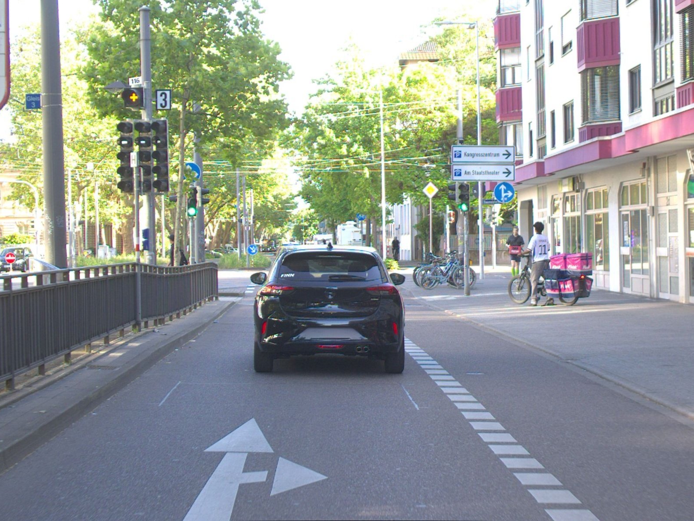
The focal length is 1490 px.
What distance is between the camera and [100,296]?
54.9ft

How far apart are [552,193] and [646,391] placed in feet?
125

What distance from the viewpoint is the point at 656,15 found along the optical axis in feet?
118

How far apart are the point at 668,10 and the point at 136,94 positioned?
1271cm

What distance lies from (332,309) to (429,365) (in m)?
2.57

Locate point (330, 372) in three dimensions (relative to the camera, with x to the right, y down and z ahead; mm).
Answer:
(-188, 1269, 16968)

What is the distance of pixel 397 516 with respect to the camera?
8.14 m

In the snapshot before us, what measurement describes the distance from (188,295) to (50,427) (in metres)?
16.6

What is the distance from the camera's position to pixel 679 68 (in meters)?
34.2

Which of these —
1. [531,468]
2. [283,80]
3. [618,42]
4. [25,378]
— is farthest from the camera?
[618,42]

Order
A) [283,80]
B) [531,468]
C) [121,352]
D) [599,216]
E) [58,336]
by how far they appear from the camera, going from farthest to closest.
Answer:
[599,216] > [283,80] > [121,352] > [58,336] > [531,468]

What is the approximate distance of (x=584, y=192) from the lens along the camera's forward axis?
4691cm

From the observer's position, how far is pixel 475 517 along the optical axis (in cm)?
823

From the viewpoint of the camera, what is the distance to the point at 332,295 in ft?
52.0

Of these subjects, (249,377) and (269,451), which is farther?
(249,377)

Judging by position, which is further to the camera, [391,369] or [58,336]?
[391,369]

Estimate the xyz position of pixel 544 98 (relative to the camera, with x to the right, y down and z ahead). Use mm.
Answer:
(7181, -5840, 54010)

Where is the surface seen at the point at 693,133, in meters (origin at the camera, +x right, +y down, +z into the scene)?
(6.55, -2.38, 28.07)

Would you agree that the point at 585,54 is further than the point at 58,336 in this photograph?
Yes

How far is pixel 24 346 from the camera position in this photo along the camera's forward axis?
498 inches

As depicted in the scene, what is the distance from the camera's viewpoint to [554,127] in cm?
5246

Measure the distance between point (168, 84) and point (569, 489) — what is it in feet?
84.3

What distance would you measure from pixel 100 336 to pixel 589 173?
29504 millimetres
